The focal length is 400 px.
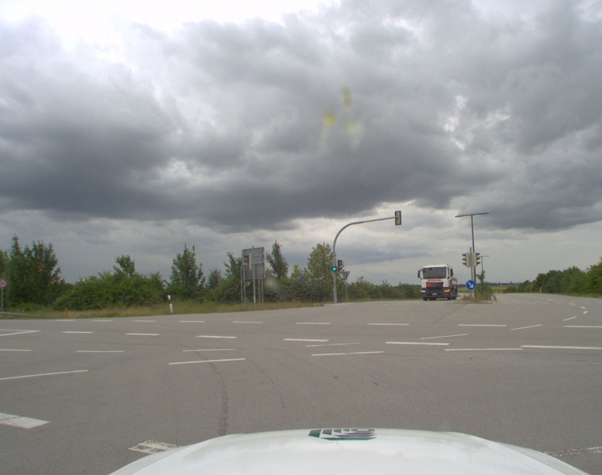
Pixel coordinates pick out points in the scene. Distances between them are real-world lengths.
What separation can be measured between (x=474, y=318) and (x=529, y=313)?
9.65ft

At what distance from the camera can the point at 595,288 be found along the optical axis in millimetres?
34321

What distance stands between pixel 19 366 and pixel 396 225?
2431cm

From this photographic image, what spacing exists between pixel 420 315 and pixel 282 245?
22.7 metres

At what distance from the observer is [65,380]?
7.04m

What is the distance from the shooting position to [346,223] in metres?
30.4

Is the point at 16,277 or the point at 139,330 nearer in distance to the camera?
the point at 139,330

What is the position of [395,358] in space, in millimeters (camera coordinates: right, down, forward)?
(1791, 2244, 7261)

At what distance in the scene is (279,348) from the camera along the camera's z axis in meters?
9.30

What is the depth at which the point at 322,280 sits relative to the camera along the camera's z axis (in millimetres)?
34992

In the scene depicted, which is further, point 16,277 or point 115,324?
point 16,277

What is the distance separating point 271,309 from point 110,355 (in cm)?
1430

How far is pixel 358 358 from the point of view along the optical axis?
24.4ft

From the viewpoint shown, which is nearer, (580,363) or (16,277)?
(580,363)

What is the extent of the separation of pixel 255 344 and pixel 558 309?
1335 centimetres

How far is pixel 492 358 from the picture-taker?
22.4ft

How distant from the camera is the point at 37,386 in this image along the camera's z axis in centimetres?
659

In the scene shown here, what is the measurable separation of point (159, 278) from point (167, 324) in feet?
60.8

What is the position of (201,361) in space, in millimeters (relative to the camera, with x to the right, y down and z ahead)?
(-1975, 2481, 8151)

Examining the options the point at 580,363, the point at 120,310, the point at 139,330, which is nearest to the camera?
the point at 580,363

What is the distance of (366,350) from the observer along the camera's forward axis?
845cm

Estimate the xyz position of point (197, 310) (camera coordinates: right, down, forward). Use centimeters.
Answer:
(-600, 431, 2423)

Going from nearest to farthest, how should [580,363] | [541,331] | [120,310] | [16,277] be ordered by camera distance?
[580,363], [541,331], [120,310], [16,277]
